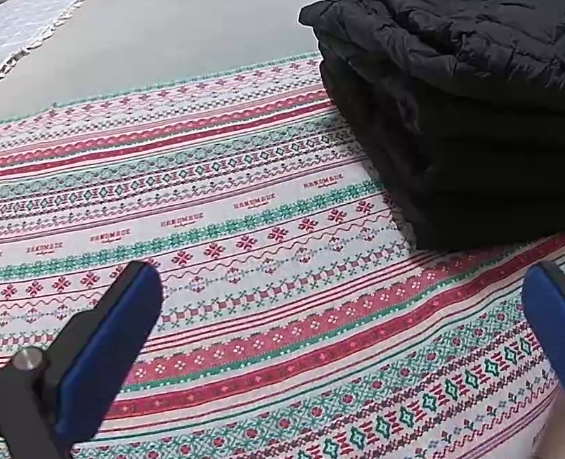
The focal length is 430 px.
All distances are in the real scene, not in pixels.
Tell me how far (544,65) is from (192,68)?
0.545 m

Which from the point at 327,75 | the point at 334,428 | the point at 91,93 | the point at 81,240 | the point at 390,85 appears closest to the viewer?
the point at 334,428

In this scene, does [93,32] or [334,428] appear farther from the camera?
[93,32]

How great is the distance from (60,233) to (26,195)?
0.090 m

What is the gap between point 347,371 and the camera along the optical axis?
0.277 metres

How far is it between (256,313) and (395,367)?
10.6 cm

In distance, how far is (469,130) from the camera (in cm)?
26.6

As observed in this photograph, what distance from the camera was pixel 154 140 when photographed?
0.497 metres

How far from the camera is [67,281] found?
342 millimetres

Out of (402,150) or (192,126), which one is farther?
(192,126)

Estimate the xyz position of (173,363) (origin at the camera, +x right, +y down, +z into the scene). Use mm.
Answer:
(-77, 95, 288)

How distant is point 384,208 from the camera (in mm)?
386

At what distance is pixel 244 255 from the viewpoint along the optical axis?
35.7cm

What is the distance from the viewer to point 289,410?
0.856 feet

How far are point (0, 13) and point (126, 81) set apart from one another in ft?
3.200

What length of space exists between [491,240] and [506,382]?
121mm

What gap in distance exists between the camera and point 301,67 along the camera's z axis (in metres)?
0.620

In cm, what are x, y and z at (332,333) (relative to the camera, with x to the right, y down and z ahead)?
(3.3, 7.4, 29.9)

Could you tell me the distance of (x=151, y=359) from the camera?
0.951 feet

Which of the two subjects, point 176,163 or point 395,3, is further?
point 176,163

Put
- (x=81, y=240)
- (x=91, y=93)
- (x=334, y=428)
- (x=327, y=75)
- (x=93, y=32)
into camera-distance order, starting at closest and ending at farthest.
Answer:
(x=334, y=428), (x=81, y=240), (x=327, y=75), (x=91, y=93), (x=93, y=32)

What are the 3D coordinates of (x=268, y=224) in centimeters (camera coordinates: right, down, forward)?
(-1.3, -0.4, 38.1)

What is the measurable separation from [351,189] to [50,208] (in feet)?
1.022
